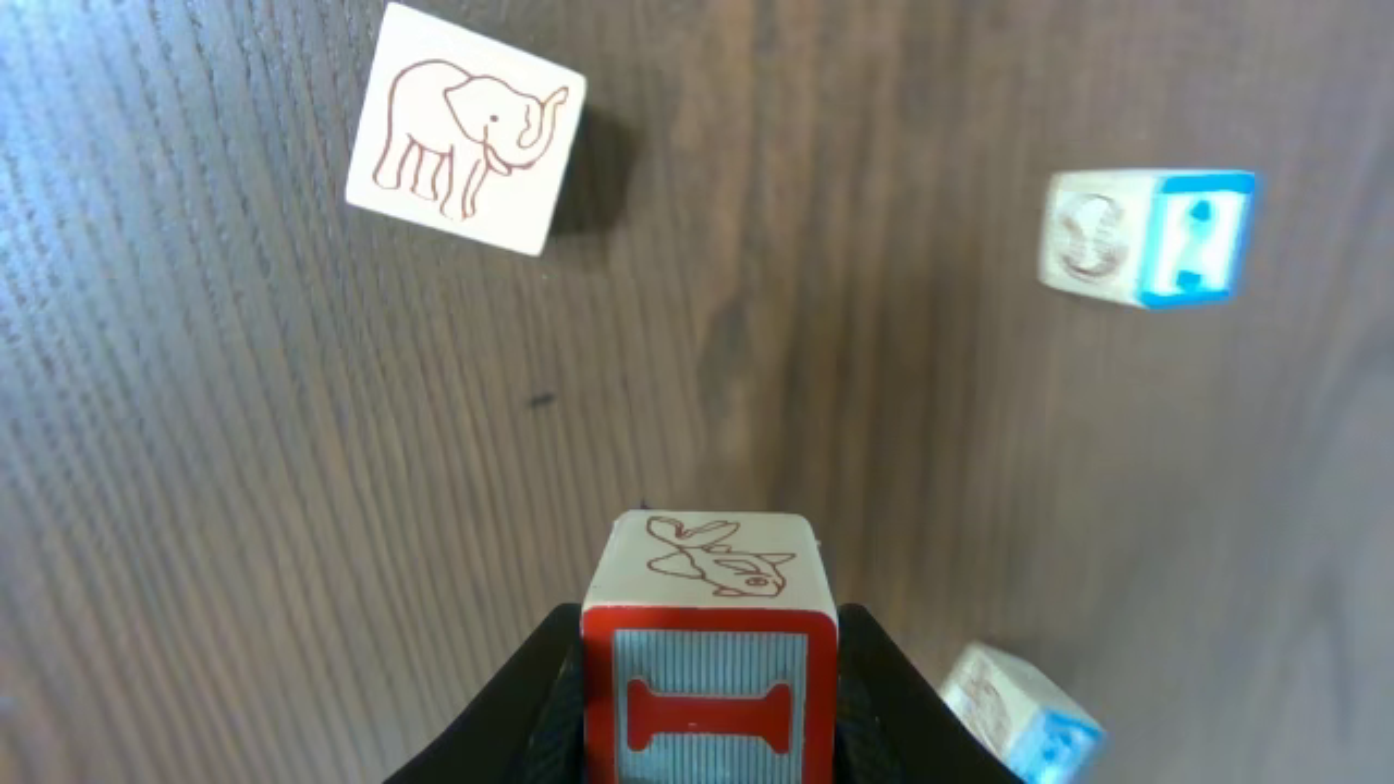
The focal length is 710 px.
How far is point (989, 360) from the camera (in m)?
0.19
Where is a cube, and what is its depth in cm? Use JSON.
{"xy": [1144, 231], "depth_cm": 15.7}
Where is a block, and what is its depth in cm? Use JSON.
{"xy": [708, 613], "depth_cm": 8.0}
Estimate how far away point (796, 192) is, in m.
0.16
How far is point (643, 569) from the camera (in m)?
0.09
